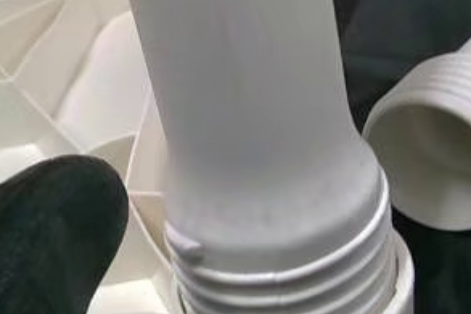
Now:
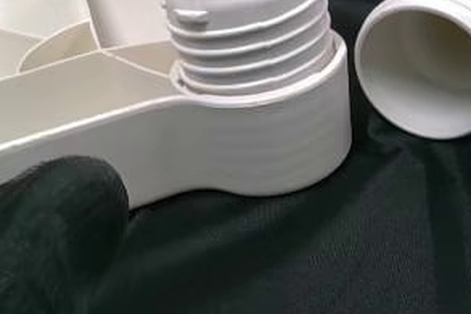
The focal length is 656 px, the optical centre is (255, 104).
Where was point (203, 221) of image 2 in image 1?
hidden
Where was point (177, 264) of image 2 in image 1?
out of view
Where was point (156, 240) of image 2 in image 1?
hidden
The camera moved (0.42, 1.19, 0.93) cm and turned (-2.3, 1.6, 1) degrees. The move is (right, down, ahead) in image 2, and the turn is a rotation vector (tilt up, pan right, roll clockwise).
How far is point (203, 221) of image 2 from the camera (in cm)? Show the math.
Match in image 1: hidden, so can't triangulate
Depth ≈ 19.6 cm
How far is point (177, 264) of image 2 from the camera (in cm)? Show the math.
Match in image 1: out of view, so can't triangulate
Depth ≈ 18.0 cm
